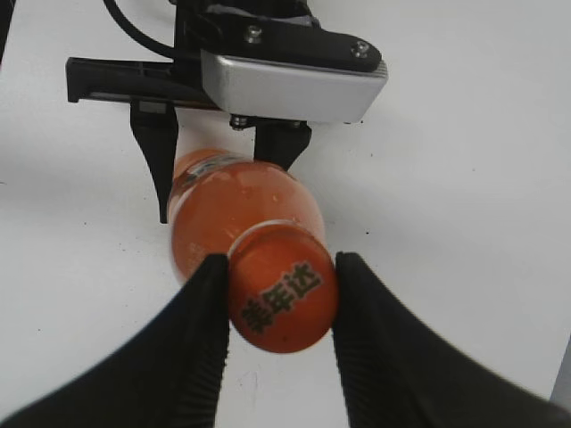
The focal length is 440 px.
Point 533,332 and the orange cap at pixel 284,297 differ in depth, and the closer of them is the orange cap at pixel 284,297.
Comparing point 396,176 with point 200,138, the nearer to the camera is point 200,138.
The camera is separated from point 244,91 by seventeen centimetres.
The nearer to the camera, of point 144,335 and point 212,144, is point 144,335.
The range from the camera to point 489,146 is forty-two centimetres.
